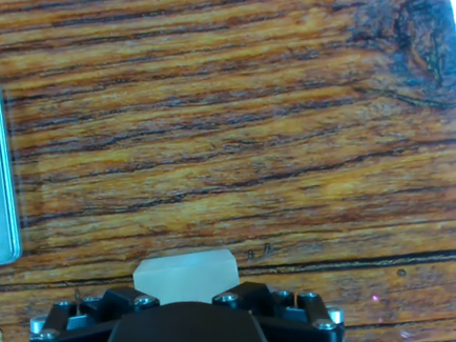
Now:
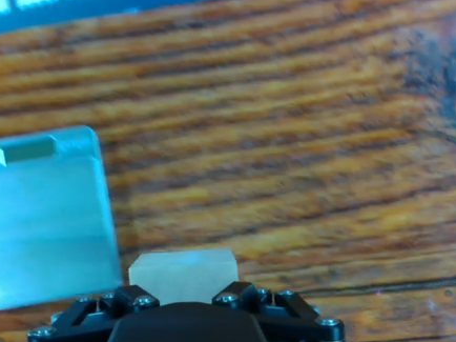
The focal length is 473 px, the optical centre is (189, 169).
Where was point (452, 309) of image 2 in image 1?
[406, 292]
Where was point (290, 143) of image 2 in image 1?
[223, 101]
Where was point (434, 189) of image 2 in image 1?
[384, 155]
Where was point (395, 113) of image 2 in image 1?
[340, 69]
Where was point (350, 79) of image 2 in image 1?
[289, 31]
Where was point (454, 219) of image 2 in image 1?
[407, 188]
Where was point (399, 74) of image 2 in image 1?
[345, 27]
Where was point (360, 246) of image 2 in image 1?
[302, 218]
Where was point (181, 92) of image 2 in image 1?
[101, 42]
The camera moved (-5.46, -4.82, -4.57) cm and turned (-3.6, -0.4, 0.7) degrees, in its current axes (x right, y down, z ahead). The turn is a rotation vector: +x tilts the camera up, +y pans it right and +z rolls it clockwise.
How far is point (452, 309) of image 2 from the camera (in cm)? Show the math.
Match in image 1: (406, 292)
Lens distortion: small
Without the rotation = (406, 292) rotated by (3.6, 0.4, -0.7) degrees = (408, 258)
Shift in y = 258 - 309 = -51 px
Pixels from centre = 258 - 169 = 89 px
Depth = (focal length × move down - pixels from centre × move ahead) / shift = (473 × (-4.82) - 89 × (-4.57)) / (-51) = (-2279.86 - (-406.73)) / (-51) = -1873.13 / (-51) = 36.7 cm
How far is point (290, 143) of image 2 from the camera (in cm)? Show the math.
Match in image 1: (223, 101)
Lens distortion: small
Without the rotation = (223, 101) rotated by (3.6, 0.4, -0.7) degrees = (226, 70)
Shift in y = 70 - 143 = -73 px
Pixels from centre = 70 - 169 = -99 px
Depth = (focal length × move down - pixels from centre × move ahead) / shift = (473 × (-4.82) - (-99) × (-4.57)) / (-73) = (-2279.86 - 452.43) / (-73) = -2732.29 / (-73) = 37.4 cm
